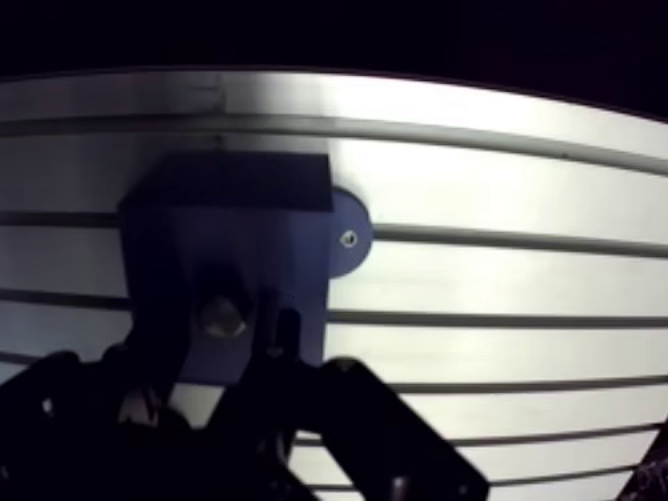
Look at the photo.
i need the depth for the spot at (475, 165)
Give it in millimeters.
232mm
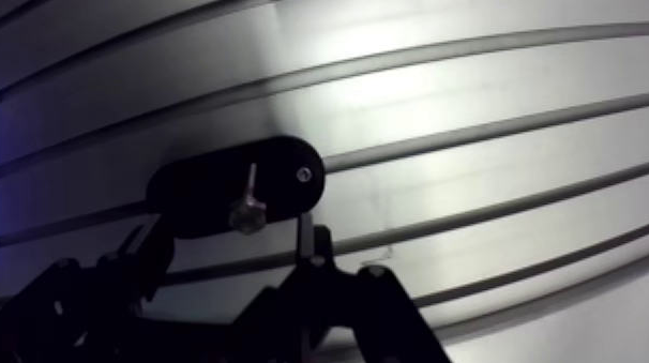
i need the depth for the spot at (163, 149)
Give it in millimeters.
224mm
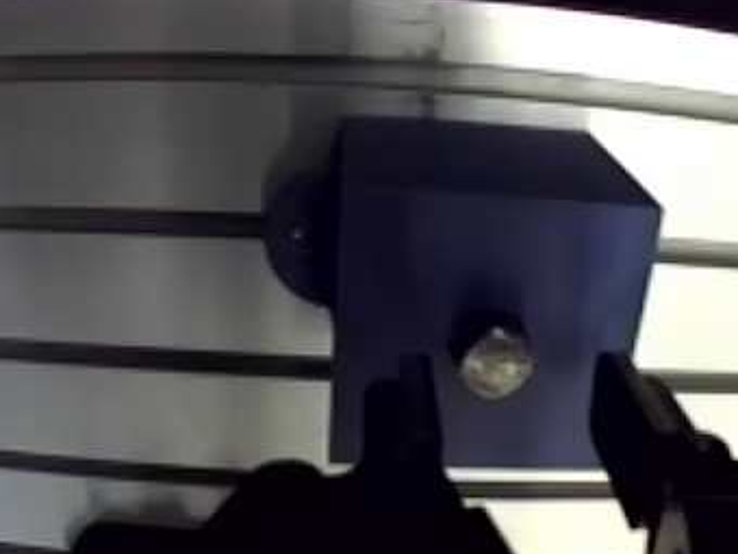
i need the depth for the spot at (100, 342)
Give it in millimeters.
275mm
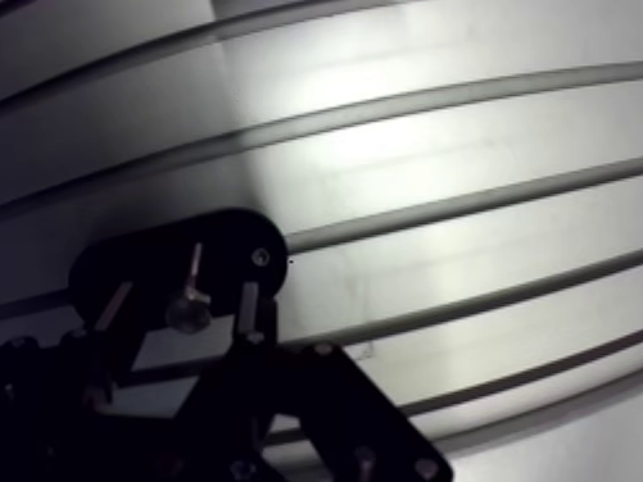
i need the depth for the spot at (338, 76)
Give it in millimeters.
203mm
